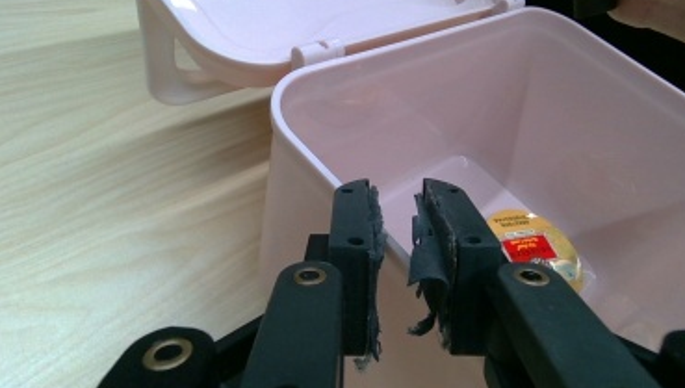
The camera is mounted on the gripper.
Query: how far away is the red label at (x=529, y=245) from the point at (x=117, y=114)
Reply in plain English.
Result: I'd say 11.3 in.
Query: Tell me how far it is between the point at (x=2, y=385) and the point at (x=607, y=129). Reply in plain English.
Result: About 13.3 in.
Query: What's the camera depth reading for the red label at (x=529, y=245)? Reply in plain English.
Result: I'd estimate 9.9 in.
